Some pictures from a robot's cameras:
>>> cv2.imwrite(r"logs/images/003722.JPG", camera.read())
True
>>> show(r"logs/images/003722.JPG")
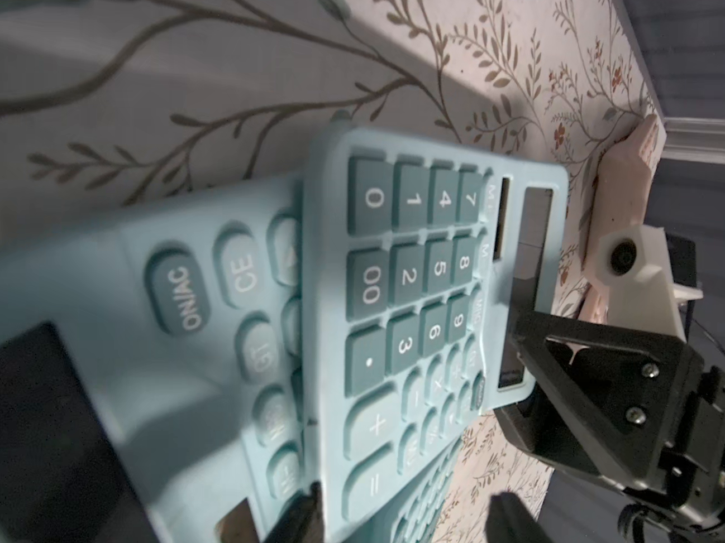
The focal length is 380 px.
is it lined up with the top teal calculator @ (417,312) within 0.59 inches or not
no
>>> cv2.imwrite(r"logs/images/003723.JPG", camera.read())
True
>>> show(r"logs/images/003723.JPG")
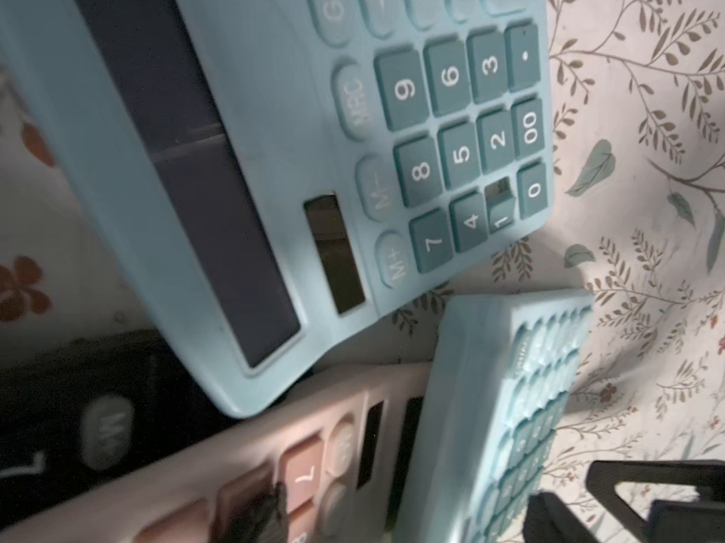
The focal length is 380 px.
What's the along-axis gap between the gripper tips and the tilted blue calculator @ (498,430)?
About 1.2 inches along the axis.
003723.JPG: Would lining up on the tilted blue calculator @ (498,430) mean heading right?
yes
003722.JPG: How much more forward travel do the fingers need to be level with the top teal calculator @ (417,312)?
Around 1.8 inches to go.
